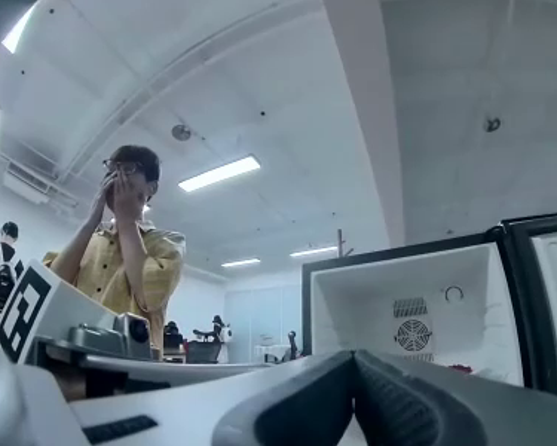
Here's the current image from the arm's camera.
Question: The surface at (435, 356) is how far from the camera? Roughly is fine. Answer in a sentence.
Answer: The picture puts the surface at (435, 356) at a depth of 39 cm.

Question: What distance is the surface at (427, 97) from the camera at? Roughly is fine. Answer in a sentence.
Answer: In camera coordinates, the surface at (427, 97) has a depth of 208 cm.

Question: Relative to the camera, is the surface at (178, 97) farther off than the surface at (159, 143)? Reply YES or NO.
Answer: NO.

Question: Is the surface at (438, 320) at a shallower depth than the surface at (431, 185)? Reply YES or NO.
Answer: YES.

Question: distance from camera to the surface at (522, 382)? Roughly is fine. Answer in a sentence.
Answer: The distance between the lens and the surface at (522, 382) is 16 cm.

